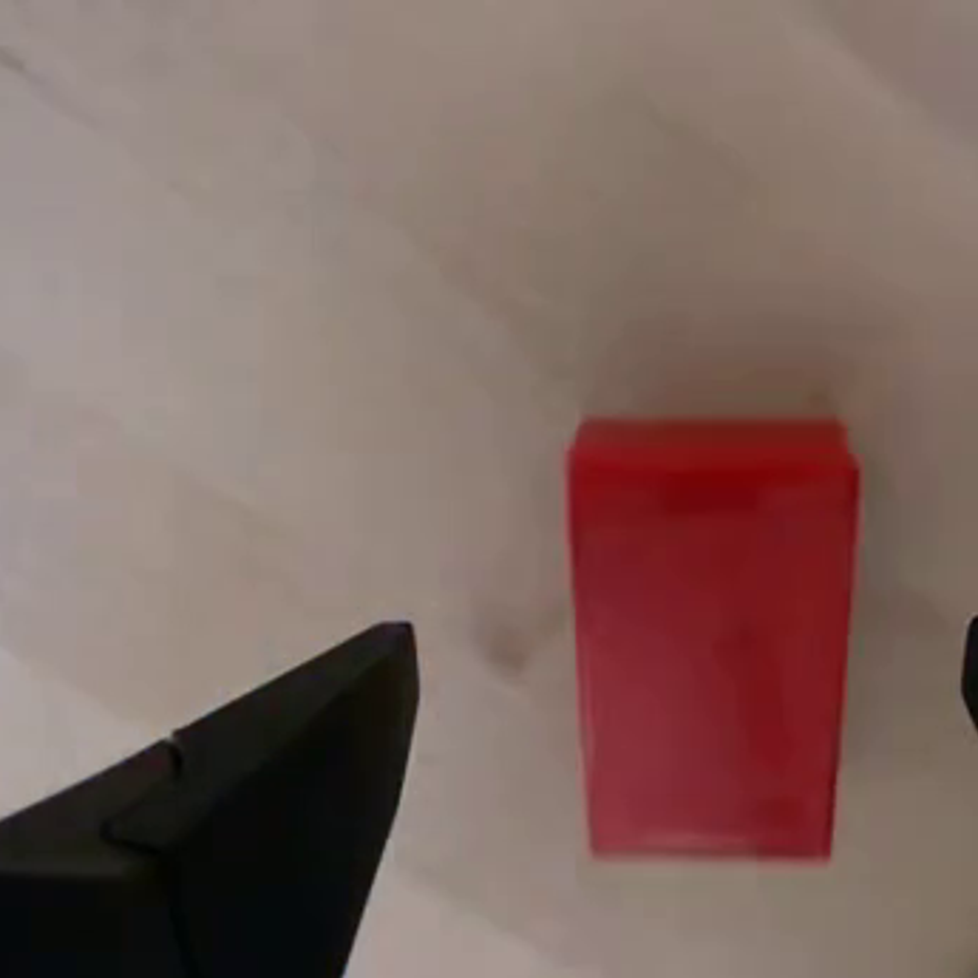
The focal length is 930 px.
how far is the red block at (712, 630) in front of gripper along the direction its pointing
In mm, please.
8 mm.
